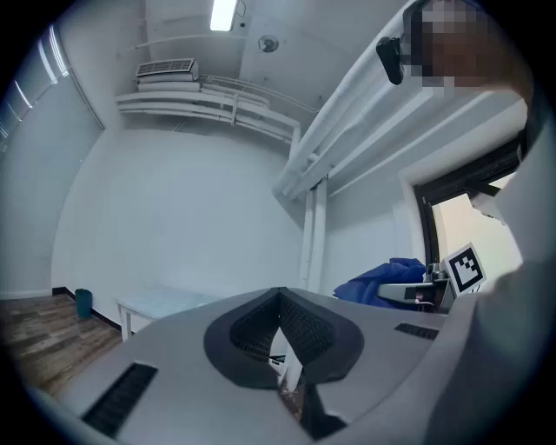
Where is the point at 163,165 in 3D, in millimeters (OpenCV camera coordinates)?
(-1393, -706, 1225)

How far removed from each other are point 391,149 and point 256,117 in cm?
154.5

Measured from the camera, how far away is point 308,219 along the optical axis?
49.44 inches

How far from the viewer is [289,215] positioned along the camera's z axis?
62.95 inches

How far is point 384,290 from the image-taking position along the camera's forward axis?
17.2 cm

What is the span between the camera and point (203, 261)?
116.6cm

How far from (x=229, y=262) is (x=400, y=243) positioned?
1.393 meters

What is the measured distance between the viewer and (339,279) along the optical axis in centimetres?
100.3

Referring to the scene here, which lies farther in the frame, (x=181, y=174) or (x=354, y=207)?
(x=181, y=174)

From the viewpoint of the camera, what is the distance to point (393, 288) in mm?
161

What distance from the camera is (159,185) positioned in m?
1.166

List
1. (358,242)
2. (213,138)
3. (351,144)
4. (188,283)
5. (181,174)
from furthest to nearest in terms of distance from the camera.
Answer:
(213,138), (181,174), (188,283), (358,242), (351,144)

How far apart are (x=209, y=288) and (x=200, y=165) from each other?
4.550 feet

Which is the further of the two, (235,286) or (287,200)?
(287,200)

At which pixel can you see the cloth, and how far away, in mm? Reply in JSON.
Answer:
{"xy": [382, 280], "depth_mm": 186}

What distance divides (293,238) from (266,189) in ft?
2.257

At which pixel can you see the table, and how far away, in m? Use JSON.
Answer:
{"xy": [166, 304], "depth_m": 0.673}

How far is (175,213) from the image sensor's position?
3.846ft

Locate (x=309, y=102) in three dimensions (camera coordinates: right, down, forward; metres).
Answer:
(0.425, -1.614, 1.366)
